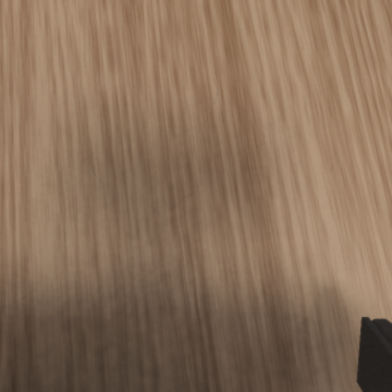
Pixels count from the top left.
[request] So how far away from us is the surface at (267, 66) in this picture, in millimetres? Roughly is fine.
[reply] 180 mm
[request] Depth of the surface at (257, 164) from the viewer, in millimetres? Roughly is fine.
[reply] 170 mm
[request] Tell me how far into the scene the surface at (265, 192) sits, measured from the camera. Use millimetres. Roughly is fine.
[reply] 167 mm
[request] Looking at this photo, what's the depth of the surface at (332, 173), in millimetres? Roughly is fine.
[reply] 170 mm
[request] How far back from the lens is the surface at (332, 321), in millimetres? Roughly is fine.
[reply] 156 mm
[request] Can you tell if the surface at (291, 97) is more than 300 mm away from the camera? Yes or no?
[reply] no
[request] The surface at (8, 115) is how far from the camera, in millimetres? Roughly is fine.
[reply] 168 mm
